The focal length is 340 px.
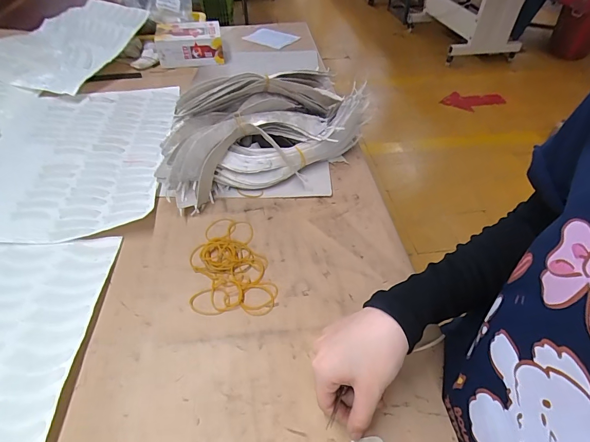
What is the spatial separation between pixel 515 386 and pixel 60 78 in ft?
3.251

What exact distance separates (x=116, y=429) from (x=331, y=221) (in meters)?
0.343

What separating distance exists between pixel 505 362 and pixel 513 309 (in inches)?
1.52

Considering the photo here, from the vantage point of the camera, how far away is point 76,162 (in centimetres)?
58.8

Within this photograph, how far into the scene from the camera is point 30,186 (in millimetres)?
538

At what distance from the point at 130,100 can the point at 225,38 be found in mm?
381

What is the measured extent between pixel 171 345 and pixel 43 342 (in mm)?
136

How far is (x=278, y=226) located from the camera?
19.32 inches

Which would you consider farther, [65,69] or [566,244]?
[65,69]

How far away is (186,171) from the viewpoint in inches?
19.09

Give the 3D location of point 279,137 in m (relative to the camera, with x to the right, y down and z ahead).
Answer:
(-0.024, -0.134, 0.552)

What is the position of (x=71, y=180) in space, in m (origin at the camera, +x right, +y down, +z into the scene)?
(-0.360, -0.065, 0.551)

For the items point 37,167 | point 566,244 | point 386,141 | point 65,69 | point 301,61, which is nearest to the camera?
point 566,244

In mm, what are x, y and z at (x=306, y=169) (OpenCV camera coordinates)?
(19, -86, 569)

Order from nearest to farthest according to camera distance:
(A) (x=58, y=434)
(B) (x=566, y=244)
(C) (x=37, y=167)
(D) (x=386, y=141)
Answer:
1. (B) (x=566, y=244)
2. (A) (x=58, y=434)
3. (C) (x=37, y=167)
4. (D) (x=386, y=141)

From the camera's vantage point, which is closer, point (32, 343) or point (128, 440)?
point (128, 440)

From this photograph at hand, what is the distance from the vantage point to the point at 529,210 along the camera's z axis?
37.5 centimetres

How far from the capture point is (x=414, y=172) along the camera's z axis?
70.64 inches

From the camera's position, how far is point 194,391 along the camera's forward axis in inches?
13.51

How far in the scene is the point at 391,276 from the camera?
43.5 centimetres

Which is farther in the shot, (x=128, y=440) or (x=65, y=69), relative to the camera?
(x=65, y=69)

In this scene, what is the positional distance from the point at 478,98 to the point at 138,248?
237.8cm

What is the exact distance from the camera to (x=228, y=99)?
516 mm
